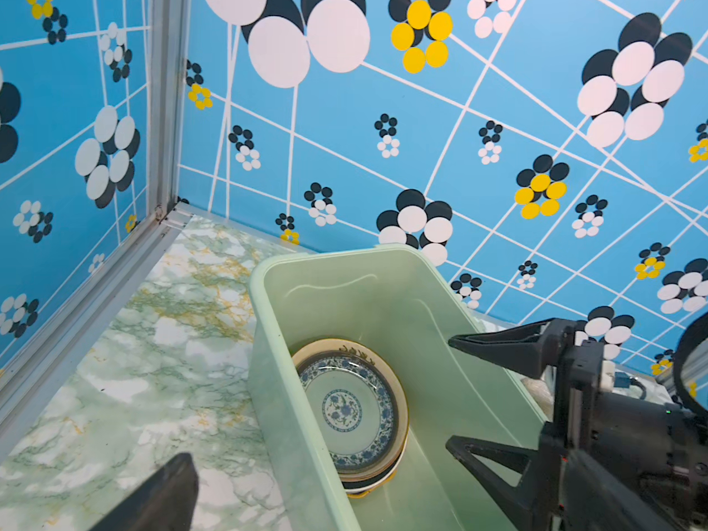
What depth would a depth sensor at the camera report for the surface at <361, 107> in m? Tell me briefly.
The surface at <361, 107> sits about 0.592 m away.

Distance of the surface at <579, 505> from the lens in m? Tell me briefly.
Roughly 0.086 m.

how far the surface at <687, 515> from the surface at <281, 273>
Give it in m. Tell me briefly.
Looks like 0.372 m.

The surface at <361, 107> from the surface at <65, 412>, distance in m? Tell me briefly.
I'd say 0.533 m.

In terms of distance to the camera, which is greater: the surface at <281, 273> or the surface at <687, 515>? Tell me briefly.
The surface at <281, 273> sits farther back.

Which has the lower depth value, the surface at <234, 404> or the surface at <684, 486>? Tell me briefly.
Should be the surface at <684, 486>.

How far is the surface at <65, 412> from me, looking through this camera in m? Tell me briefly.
Estimated at 0.426 m.

